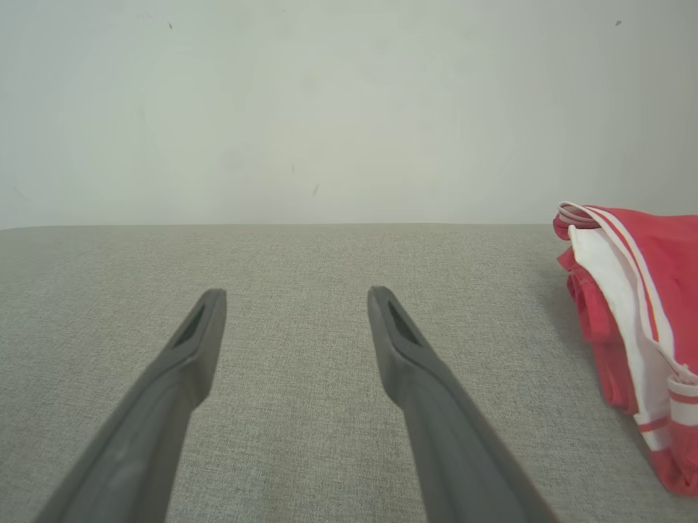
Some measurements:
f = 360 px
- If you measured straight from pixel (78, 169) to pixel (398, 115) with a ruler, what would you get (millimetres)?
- around 559 millimetres
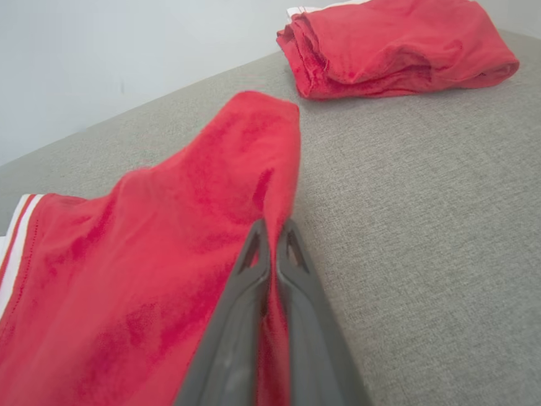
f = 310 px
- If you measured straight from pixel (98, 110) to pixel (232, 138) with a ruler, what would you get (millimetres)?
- around 561 millimetres
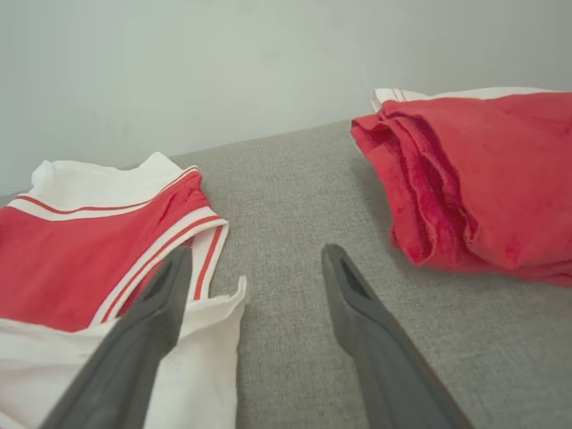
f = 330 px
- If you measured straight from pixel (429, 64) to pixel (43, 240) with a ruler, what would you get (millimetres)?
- around 514 millimetres
